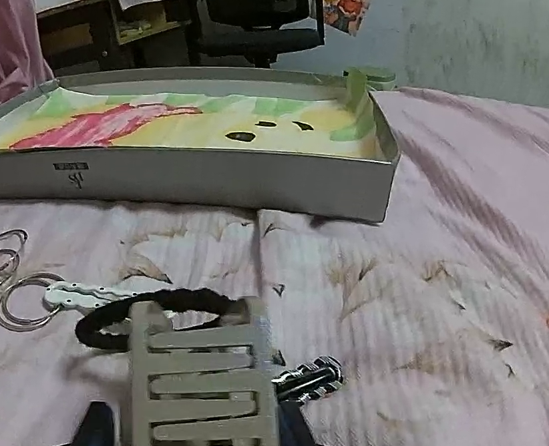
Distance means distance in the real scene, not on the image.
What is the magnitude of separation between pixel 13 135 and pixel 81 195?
0.647 feet

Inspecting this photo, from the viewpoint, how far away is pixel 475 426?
10.9 centimetres

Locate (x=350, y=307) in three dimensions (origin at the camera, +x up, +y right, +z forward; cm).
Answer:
(-3.2, 3.0, 15.8)

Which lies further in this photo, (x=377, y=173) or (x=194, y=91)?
(x=194, y=91)

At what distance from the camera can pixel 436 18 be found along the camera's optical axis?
1.87 meters

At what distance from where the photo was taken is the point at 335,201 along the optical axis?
0.22 meters

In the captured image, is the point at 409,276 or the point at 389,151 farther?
the point at 389,151

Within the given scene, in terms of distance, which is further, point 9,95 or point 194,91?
point 9,95

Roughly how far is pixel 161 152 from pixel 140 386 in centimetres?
15.2

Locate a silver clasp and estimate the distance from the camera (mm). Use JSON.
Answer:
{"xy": [310, 380], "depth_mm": 129}

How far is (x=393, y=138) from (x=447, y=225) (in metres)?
0.06

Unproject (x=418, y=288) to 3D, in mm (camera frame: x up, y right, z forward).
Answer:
(-25, 62, 167)

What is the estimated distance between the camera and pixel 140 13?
1.29m

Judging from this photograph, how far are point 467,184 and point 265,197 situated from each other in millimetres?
147

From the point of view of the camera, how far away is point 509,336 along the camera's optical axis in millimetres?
146

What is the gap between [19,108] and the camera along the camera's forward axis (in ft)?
1.21

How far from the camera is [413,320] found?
0.498 feet

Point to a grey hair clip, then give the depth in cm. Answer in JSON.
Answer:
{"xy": [206, 425], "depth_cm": 7.8}

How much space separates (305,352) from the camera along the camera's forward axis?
14.0 cm
